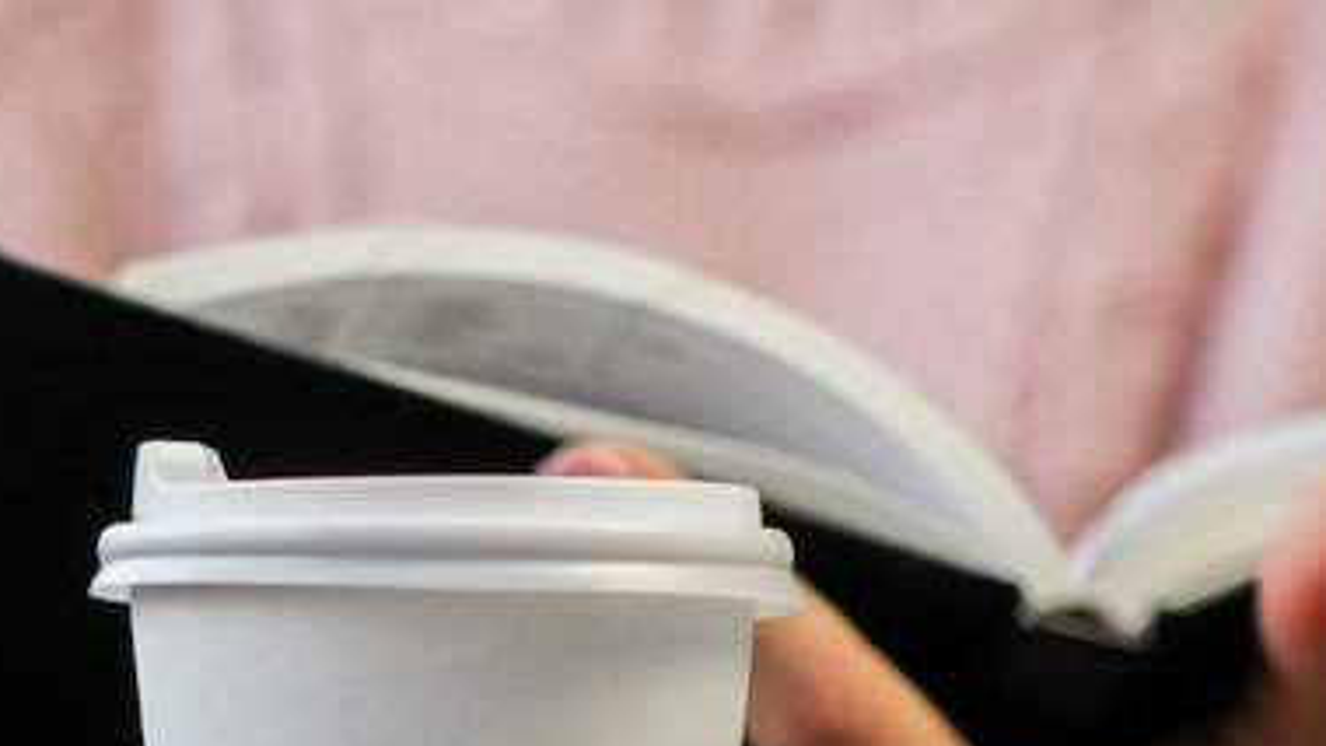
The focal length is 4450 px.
What is the longest dimension of the white plastic lid?
approx. 7.8cm
Which is further off, the white plastic lid or the book page near (631, 373)?
the book page
